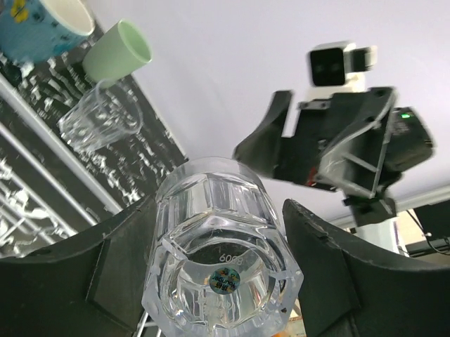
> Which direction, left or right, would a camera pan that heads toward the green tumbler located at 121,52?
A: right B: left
B
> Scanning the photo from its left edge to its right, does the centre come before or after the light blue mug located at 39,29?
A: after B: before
A
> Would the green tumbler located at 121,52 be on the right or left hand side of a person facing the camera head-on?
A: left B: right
B
